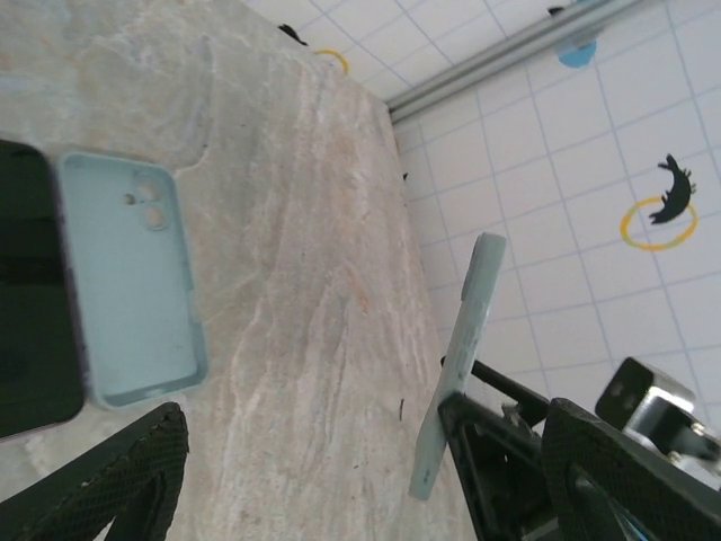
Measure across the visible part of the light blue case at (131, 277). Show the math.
Real size ≈ 15.1 cm
Edges: (112, 158), (151, 397)
Size in pixels = √((151 − 112)² + (397 − 158)²) = 242 px
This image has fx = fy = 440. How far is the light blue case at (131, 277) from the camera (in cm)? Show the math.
Depth = focal length × real size / size in pixels = 440 × 15.1 / 242 = 27.5 cm
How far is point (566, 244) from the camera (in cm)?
60.2
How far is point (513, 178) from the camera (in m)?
0.643
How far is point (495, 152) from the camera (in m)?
0.658
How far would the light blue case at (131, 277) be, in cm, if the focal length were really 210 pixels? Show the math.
Depth = focal length × real size / size in pixels = 210 × 15.1 / 242 = 13.1 cm
